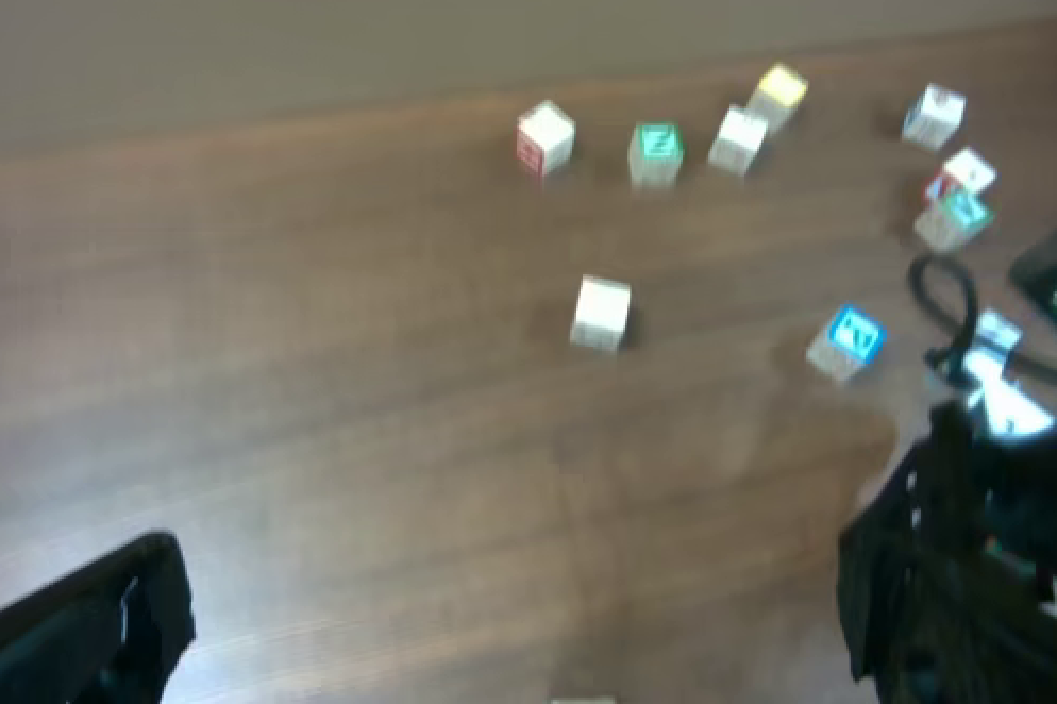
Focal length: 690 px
<question>I'd like to know the width of the wooden letter cube at pixel (547, 130).
a: 9.8 cm
b: 20.9 cm
c: 2.1 cm
d: 4.6 cm</question>
<answer>d</answer>
<question>I'd like the distance from the camera to the wooden letter cube at pixel (547, 130).
a: 22.7 cm
b: 47.4 cm
c: 99.3 cm
d: 10.8 cm</question>
<answer>b</answer>
<question>Estimate the true distance between the wooden letter cube at pixel (547, 130) and the white cube at pixel (741, 137).
a: 71.6 cm
b: 23.9 cm
c: 41.3 cm
d: 13.8 cm</question>
<answer>d</answer>
<question>So how far away from us is the white cube at pixel (741, 137) in this picture?
a: 80.3 cm
b: 48.8 cm
c: 217.7 cm
d: 132.2 cm</question>
<answer>b</answer>
